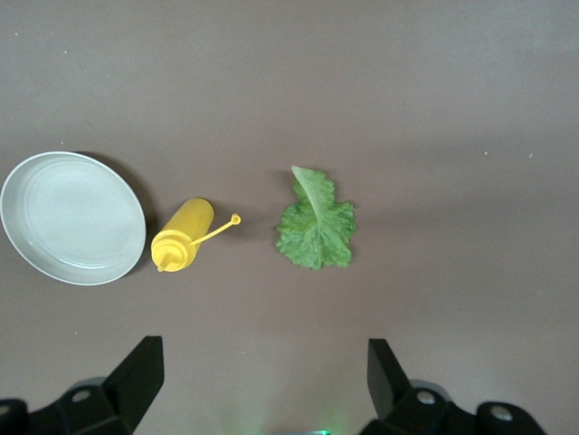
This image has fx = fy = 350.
Which is further into the scene, the lettuce near <316, 223> or the surface at <472, 401>?
surface at <472, 401>
Please determine how far apart the lettuce near <316, 223> and the surface at <167, 278> are. Give it in meters.
0.248
Determine the distance from the surface at <135, 409> to the surface at <113, 210>. Give it in meters.
0.430
